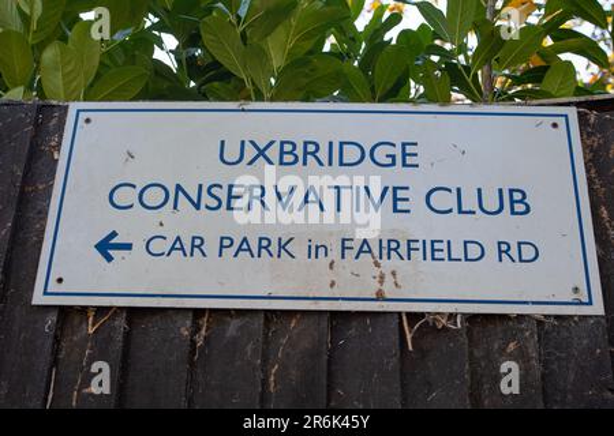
Please tell me the depth of the wooden plank at pixel (x=86, y=352) as seen from the camera.
Answer:
Close to 140 cm.
Please tell me the depth of the green leaf at pixel (x=309, y=78) as seen from the camera.
Answer:
Close to 167 cm.
real length of the green leaf at pixel (x=309, y=78)?
Answer:
I'd say 12 cm.
Work out how far the green leaf at pixel (x=309, y=78) is from the wooden plank at pixel (x=86, y=352).
Answer:
About 58 cm, straight-line.
